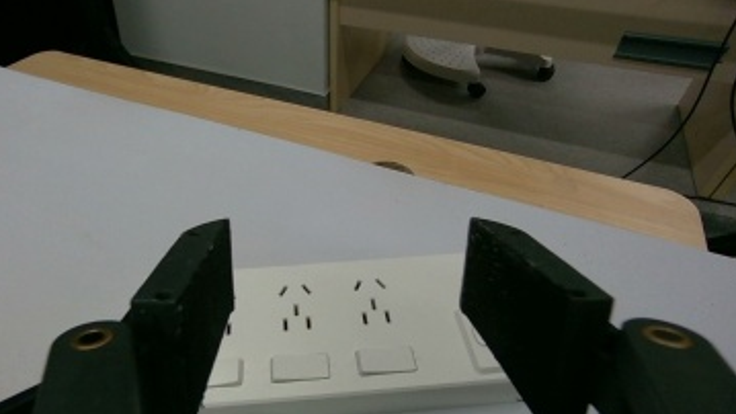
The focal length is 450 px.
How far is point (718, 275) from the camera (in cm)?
29.0
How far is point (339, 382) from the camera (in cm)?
21.9
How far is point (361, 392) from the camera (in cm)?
21.6
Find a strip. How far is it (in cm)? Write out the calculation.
Location: (339, 330)
Edges: (347, 263), (357, 413)
Size in pixels = sqrt((357 - 347)^2 + (413 - 263)^2) = 150 px
Actual size ≈ 8.5 cm
Distance = focal length * actual size / size in pixels = 450 * 8.5 / 150 = 25.5 cm
